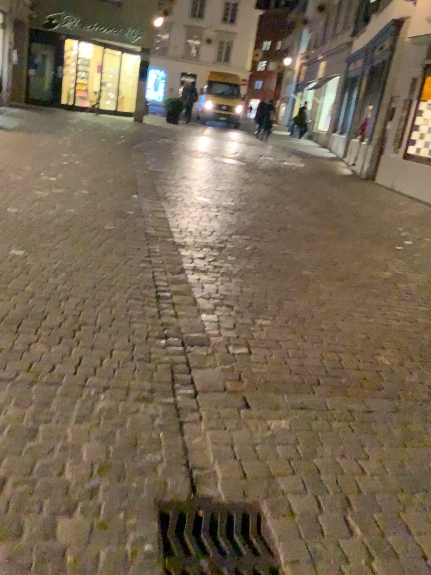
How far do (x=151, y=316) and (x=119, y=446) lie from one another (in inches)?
53.6

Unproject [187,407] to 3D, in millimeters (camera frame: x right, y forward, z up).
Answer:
(-128, 2523, -548)

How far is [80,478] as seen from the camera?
76.5 inches

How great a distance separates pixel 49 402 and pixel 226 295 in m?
1.90

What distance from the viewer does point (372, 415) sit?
270 cm

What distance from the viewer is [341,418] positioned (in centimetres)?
263

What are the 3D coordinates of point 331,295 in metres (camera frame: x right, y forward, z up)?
(0.92, 4.39, -0.06)

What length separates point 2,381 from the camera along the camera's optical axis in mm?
2433

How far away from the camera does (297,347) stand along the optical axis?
3.34 m

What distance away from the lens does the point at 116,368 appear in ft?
9.00

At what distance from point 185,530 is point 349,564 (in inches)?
21.2

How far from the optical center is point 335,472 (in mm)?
2221

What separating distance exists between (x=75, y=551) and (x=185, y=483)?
0.50 metres

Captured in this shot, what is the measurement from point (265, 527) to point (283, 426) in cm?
64

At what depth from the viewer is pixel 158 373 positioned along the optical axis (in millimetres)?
2777

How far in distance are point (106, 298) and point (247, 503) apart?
1927mm

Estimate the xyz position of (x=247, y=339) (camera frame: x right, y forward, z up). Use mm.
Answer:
(193, 3341, -316)

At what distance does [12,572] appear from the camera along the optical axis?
5.02ft
